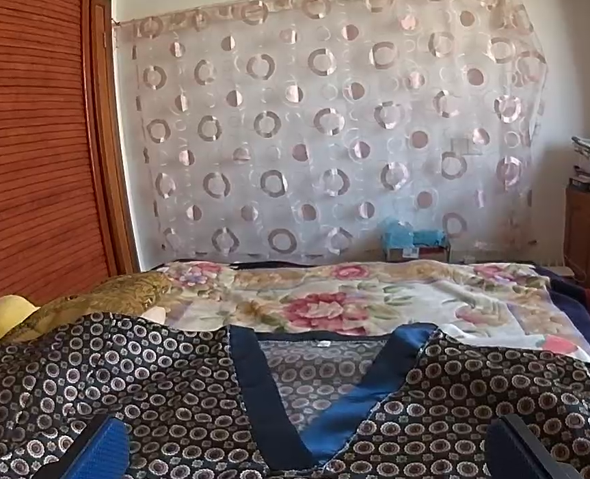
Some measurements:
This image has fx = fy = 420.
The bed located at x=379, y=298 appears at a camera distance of 125 centimeters.
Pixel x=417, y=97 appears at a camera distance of 199 centimeters.
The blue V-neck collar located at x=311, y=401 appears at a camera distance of 35 centimeters.
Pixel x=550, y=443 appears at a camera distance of 24 centimeters.
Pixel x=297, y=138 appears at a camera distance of 214 centimeters.
